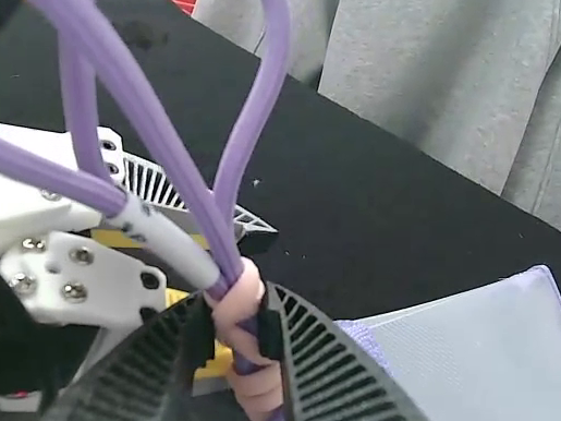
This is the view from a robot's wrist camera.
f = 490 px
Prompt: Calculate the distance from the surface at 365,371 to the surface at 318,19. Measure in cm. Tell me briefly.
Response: About 66.5 cm apart.

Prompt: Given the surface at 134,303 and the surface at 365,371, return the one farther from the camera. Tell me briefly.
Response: The surface at 134,303 is deeper.

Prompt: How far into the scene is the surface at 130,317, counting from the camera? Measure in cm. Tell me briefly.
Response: It's roughly 12.2 cm from the lens.

